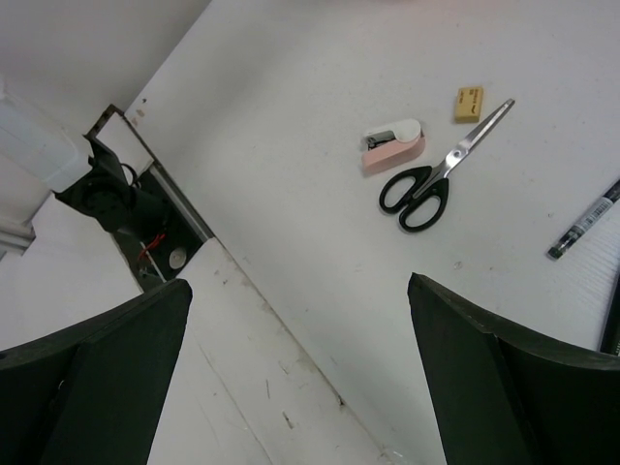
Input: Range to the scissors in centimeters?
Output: 36.8 centimeters
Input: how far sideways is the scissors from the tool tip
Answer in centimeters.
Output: 12.0 centimeters to the right
